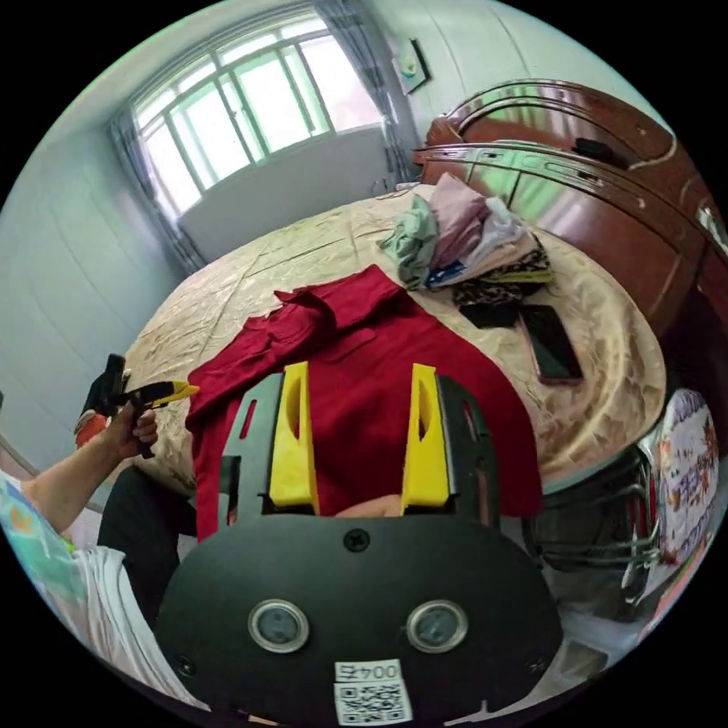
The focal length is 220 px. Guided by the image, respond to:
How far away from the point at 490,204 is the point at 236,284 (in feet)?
3.29

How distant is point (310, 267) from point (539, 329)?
2.355ft

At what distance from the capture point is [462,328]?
0.38m

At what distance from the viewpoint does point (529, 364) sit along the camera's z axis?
0.957 feet

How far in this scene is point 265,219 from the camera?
1.82 meters

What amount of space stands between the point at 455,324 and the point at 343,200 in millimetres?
2073

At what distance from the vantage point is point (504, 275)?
1.269 ft

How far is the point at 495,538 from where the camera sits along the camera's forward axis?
0.04 meters

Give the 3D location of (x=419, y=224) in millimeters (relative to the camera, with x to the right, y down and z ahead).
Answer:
(112, -284, 389)

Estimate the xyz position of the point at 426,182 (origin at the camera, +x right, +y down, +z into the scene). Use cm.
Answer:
(41.8, -121.8, 115.4)

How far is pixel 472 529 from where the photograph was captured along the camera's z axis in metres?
0.04

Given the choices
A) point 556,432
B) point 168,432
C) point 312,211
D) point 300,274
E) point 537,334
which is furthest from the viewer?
point 312,211

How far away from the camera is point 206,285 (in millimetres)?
1077

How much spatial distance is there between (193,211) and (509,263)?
284.5 cm

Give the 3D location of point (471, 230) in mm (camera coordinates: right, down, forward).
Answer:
(216, -271, 368)

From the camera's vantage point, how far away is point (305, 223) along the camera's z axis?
4.294 ft

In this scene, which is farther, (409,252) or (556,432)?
(409,252)

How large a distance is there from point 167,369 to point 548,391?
3.436 feet

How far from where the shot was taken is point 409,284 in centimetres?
50.0

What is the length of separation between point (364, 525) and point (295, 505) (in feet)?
0.08

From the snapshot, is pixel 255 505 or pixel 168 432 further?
pixel 168 432

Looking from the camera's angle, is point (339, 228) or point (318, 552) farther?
point (339, 228)

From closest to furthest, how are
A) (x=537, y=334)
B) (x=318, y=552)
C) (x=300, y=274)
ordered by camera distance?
(x=318, y=552) < (x=537, y=334) < (x=300, y=274)
